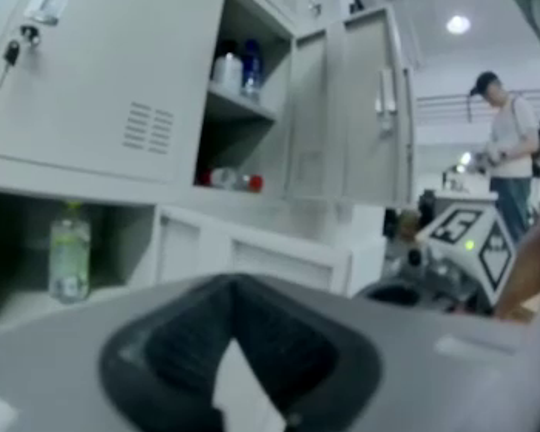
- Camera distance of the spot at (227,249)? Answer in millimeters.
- Roughly 238 mm.
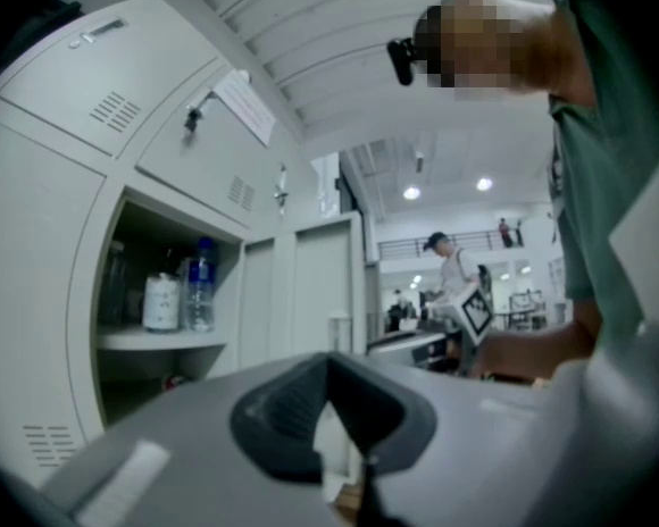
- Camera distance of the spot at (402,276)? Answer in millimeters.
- Roughly 6292 mm.
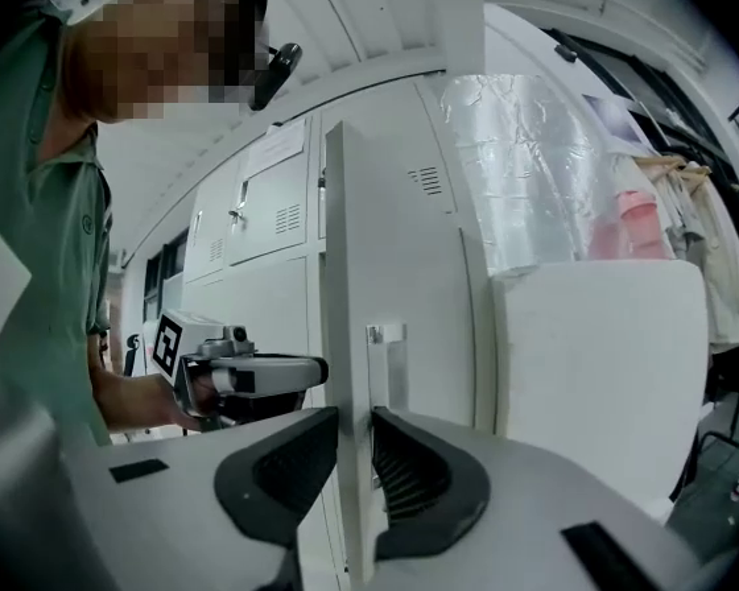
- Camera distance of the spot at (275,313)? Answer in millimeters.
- Roughly 390 mm.
